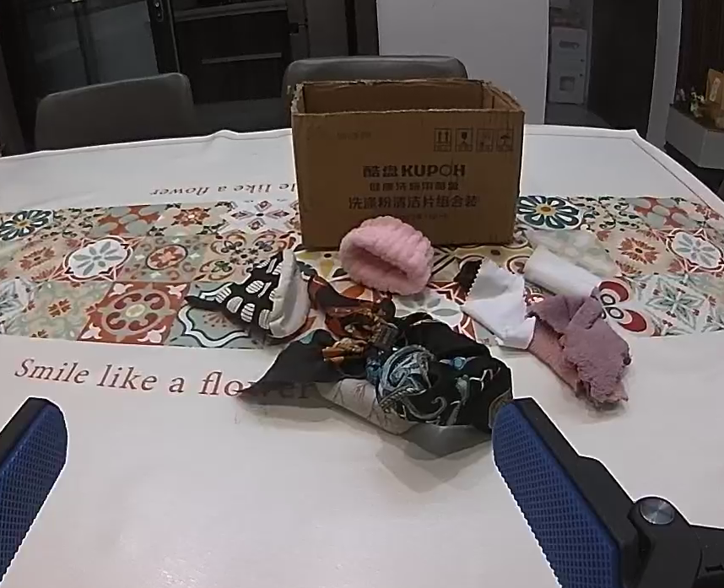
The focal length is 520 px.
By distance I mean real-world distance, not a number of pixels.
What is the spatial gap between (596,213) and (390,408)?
0.452 metres

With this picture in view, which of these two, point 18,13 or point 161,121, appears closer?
point 161,121

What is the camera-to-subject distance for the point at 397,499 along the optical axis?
0.316 metres

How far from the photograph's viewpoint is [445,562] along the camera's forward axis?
0.914ft

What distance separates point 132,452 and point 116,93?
0.850m

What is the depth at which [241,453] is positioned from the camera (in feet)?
1.129

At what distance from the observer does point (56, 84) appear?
1711 mm

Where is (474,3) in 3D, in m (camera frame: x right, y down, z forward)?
(0.401, -0.929, 1.482)

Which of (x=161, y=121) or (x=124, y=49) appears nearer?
(x=161, y=121)

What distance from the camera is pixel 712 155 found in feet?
6.928

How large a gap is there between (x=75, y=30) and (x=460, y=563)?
208.4cm

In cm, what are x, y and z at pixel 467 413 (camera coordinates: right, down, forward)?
(7.0, 7.7, 32.6)

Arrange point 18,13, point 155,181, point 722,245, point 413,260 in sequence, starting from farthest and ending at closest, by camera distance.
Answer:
point 18,13 > point 155,181 > point 722,245 > point 413,260

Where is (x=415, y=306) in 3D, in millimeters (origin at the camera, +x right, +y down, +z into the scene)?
(50, 12, 479)

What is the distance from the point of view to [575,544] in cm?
8.0

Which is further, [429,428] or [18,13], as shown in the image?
[18,13]

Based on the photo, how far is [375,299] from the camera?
487mm

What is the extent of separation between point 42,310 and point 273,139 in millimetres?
529

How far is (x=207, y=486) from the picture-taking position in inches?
12.57

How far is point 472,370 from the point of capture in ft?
1.084

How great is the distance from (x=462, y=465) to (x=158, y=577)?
0.208m

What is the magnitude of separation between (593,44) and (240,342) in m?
3.854

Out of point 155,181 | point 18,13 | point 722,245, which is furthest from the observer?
point 18,13
